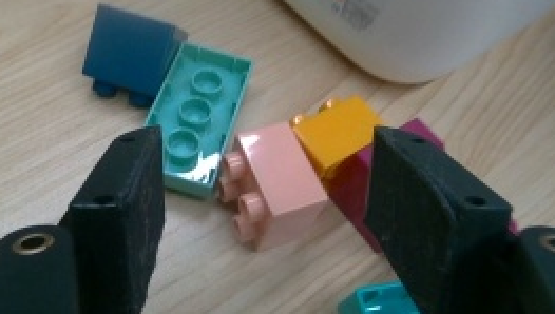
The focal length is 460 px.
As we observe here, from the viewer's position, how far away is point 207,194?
163 mm

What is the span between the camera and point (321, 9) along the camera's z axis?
8.02 inches

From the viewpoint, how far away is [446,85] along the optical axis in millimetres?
231

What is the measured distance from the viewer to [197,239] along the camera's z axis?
16.2cm

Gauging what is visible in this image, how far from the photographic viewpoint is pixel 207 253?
0.526 feet

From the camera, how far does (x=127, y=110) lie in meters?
0.183

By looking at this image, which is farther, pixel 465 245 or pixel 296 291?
pixel 296 291

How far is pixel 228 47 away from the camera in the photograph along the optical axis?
214mm

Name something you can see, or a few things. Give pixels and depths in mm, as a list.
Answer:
- dark blue brick [127,51]: 170 mm
- pink brick [277,190]: 144 mm
- orange brick [340,129]: 162 mm
- mint plate [201,110]: 181 mm

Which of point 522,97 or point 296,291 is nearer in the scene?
point 296,291

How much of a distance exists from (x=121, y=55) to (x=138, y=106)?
23mm

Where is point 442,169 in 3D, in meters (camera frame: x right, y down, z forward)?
(0.029, 0.002, 0.086)

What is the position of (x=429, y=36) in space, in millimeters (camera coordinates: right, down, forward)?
(58, -47, 182)

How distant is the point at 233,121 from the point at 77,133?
0.062 m

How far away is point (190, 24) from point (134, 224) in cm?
16.0

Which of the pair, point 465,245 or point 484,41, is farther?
point 484,41

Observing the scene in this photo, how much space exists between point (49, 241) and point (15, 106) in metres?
0.132

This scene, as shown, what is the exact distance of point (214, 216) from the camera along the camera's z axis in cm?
16.8
